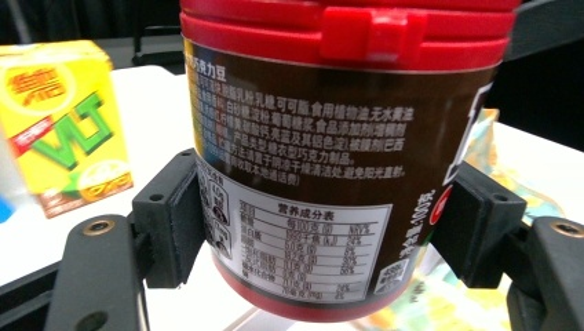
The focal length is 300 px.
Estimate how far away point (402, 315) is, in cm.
17.1
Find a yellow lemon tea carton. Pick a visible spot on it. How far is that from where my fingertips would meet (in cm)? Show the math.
Where the fingertips would meet: at (319, 182), depth ≈ 11.2 cm
Yellow lemon tea carton: at (59, 116), depth ≈ 18.6 cm
Forward = object depth - fingertip depth = 18.6 - 11.2 = 7.4 cm
Right of the fingertips ≈ -15.5 cm
Down from the fingertips ≈ -3.7 cm
Total distance = sqrt(forward^2 + right^2 + down^2) = sqrt(7.4^2 + (-15.5)^2 + (-3.7)^2) = 17.6 cm
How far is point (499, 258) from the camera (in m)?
0.074
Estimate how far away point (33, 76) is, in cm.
16.8
